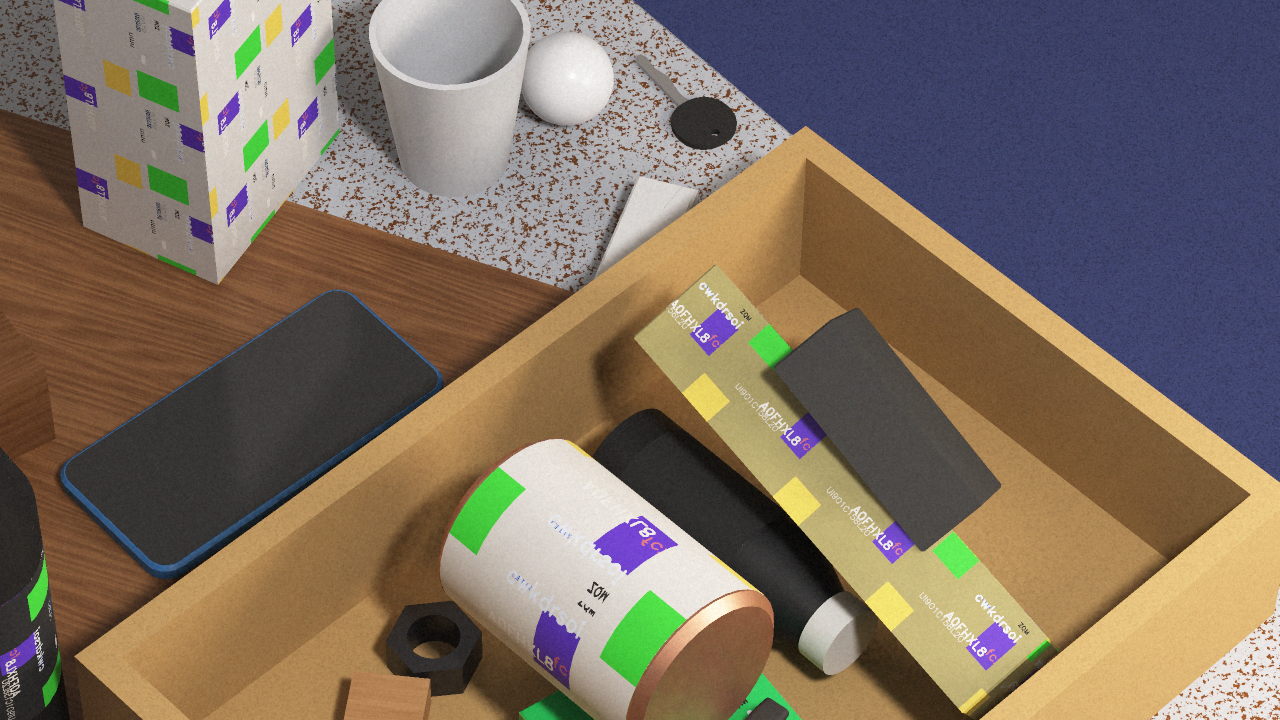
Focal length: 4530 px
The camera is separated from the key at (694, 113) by 1.9 m.
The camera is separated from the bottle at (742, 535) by 1.7 m.
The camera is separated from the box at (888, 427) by 1.7 m.
